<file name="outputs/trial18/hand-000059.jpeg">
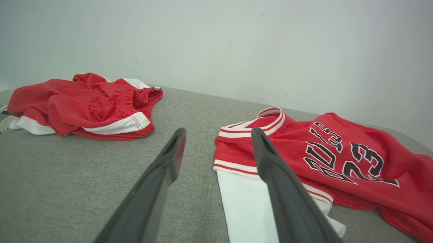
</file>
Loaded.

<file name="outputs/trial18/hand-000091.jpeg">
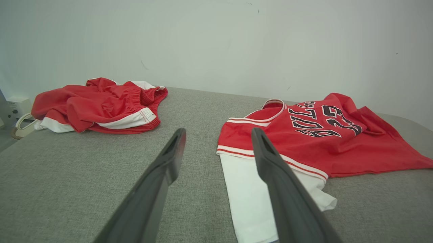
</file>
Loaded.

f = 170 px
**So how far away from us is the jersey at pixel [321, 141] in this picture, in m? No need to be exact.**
0.24 m

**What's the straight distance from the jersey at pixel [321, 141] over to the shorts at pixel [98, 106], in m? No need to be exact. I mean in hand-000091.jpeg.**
0.35 m

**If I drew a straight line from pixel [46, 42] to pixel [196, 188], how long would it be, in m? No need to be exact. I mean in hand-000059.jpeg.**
0.74 m

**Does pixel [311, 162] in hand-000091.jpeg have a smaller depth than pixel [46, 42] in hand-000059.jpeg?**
Yes

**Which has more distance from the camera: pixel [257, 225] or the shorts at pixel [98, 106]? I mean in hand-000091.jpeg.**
The shorts at pixel [98, 106]

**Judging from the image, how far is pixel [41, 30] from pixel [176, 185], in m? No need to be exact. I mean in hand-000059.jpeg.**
0.74 m

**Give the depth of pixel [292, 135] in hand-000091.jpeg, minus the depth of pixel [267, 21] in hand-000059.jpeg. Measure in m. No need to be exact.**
-0.25 m

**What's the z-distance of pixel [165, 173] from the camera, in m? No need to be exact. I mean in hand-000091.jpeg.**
0.07 m

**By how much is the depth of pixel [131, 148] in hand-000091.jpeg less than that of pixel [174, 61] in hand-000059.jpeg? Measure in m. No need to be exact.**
0.33 m

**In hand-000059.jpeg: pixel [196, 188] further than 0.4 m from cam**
No

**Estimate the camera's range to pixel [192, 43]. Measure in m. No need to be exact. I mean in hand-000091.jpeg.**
0.56 m

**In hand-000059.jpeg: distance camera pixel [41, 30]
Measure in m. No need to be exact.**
0.50 m

